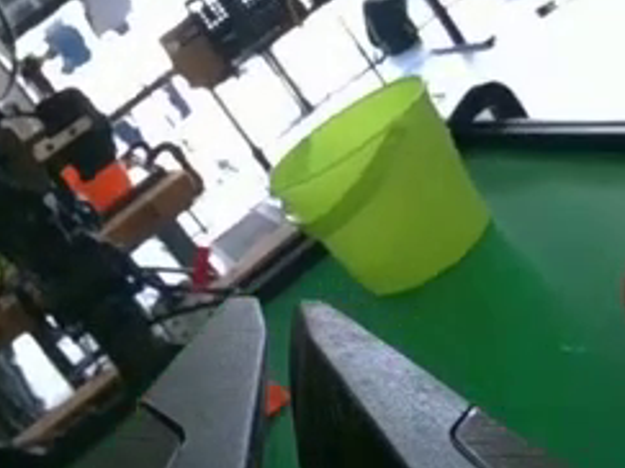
**Along the viewing direction, how far away is the point at [564, 212]?
Options: 58.8 centimetres | 35.9 centimetres**
58.8 centimetres

**How far does the camera sit from the point at [407, 132]?
Options: 99.6 centimetres | 171.4 centimetres | 57.9 centimetres | 33.7 centimetres**
57.9 centimetres

**What's the straight distance from the point at [163, 19] over to the point at [181, 425]?
Options: 482.3 centimetres | 233.4 centimetres**
482.3 centimetres

**does the camera sit more than 30 centimetres from the point at [327, 191]
Options: No | Yes**
Yes

**Estimate how far the point at [281, 117] lies from the point at [407, 132] in the physical scene.
Options: 415.1 centimetres | 203.2 centimetres**
415.1 centimetres

**Please determine how far apart the point at [327, 191] and the point at [564, 212] are.
Options: 7.6 centimetres | 33.7 centimetres | 16.0 centimetres | 70.8 centimetres**
16.0 centimetres

**Answer this for the image: the point at [281, 117] closer to the camera than the point at [181, 425]?
Options: No | Yes**
No

**Estimate how far from the lens the point at [163, 19] is.
Options: 994.7 centimetres | 465.6 centimetres**
465.6 centimetres

